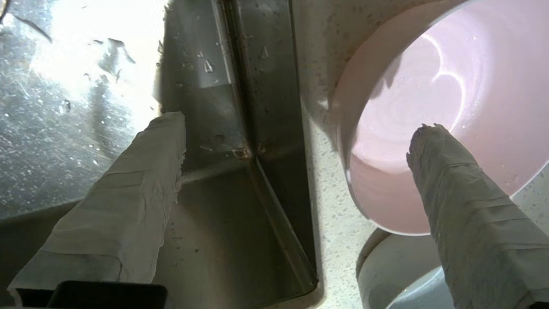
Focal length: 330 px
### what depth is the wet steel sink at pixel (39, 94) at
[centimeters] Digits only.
34.1

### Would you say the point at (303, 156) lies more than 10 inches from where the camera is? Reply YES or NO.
NO

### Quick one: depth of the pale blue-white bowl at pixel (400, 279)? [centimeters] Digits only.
21.7

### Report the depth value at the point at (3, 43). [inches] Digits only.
12.4

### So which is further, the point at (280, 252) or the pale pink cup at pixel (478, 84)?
point at (280, 252)

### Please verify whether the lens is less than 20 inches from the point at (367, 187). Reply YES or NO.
YES

